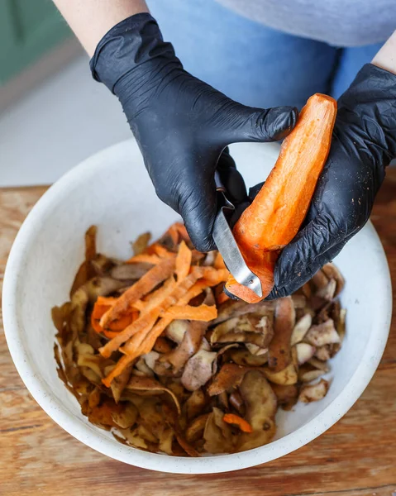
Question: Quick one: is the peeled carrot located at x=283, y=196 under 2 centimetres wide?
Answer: no

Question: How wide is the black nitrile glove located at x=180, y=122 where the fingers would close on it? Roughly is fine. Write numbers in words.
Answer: nine centimetres

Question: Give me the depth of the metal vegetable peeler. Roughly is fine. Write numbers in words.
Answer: sixty-one centimetres

